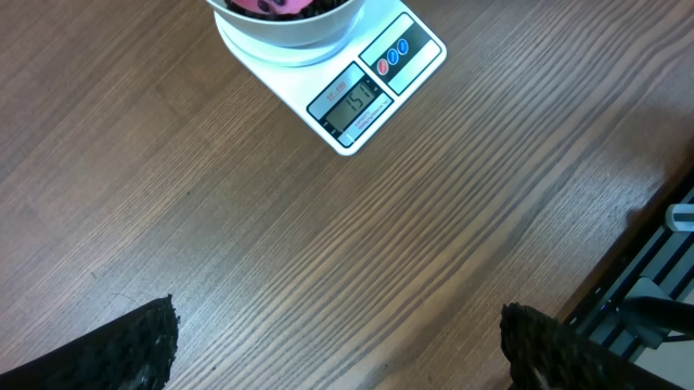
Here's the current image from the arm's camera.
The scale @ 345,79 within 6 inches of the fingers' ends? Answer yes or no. No
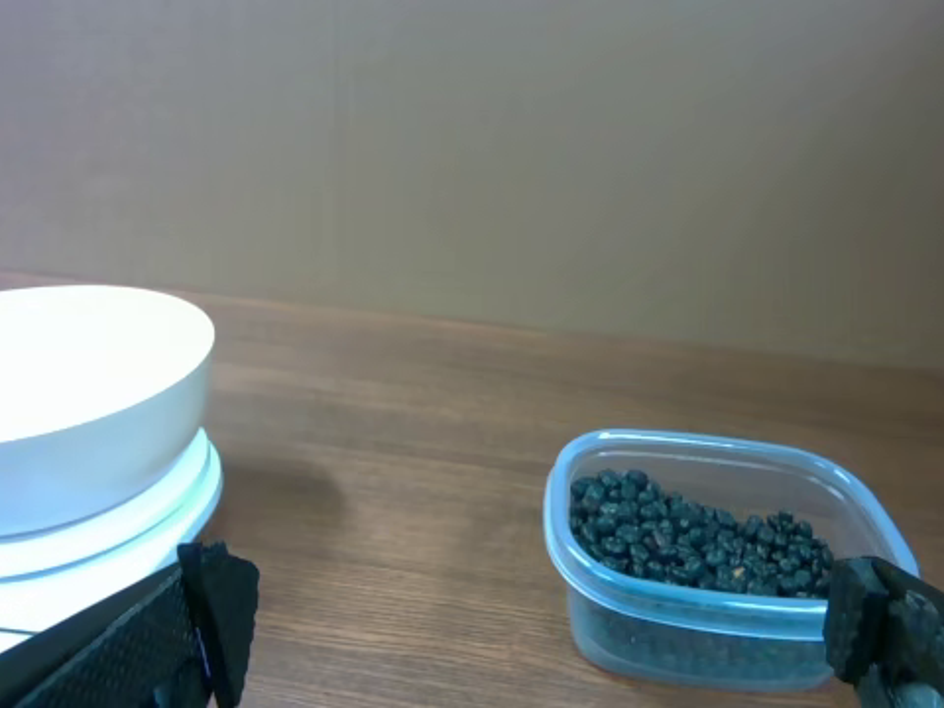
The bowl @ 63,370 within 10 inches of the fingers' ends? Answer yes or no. No
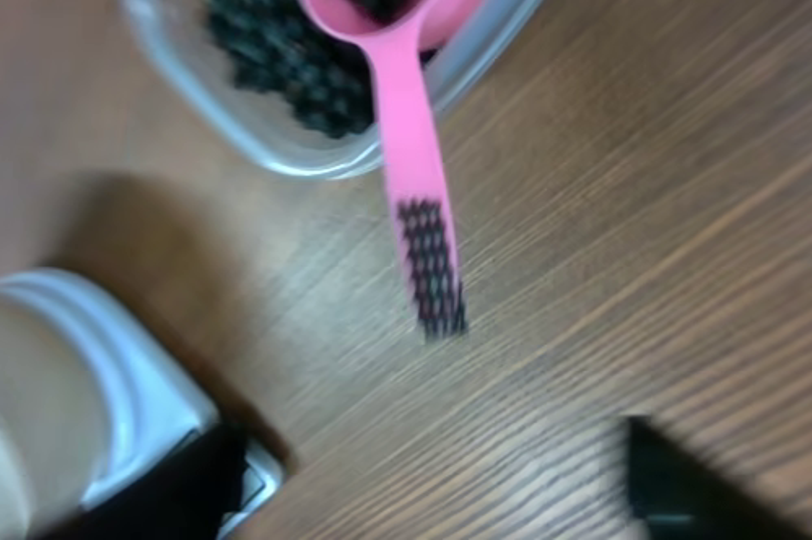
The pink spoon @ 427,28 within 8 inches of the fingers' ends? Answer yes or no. Yes
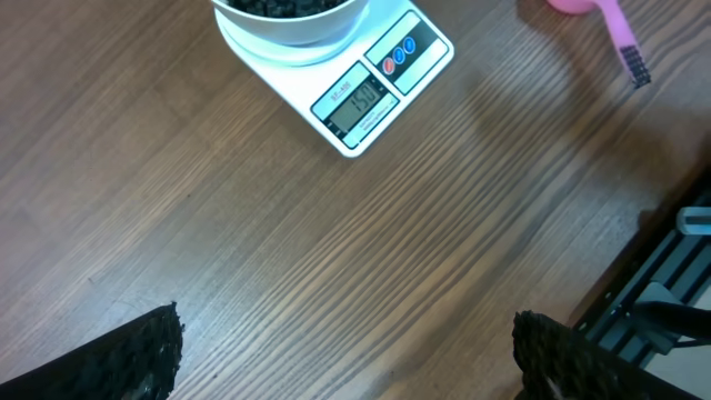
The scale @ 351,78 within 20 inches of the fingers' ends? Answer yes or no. Yes
